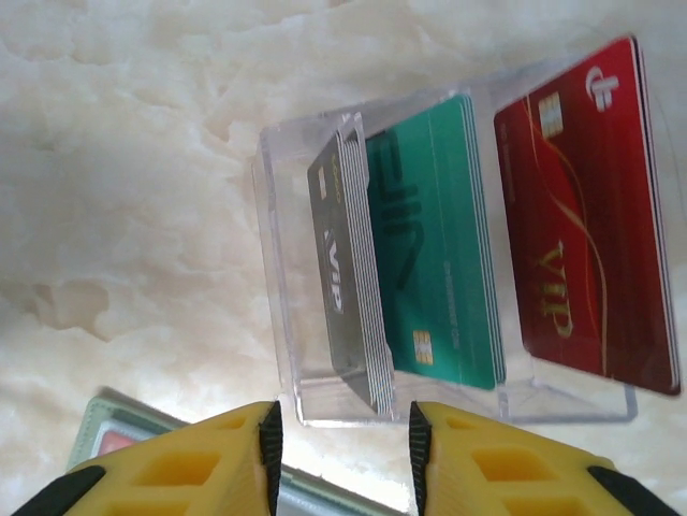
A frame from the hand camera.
Centering the tool tip on the teal card at (x=425, y=196) calls for a sideways translation of 0.026 meters to the right.
The sideways correction needed to align the end effector with the red card at (x=581, y=188) is 0.065 meters to the right.
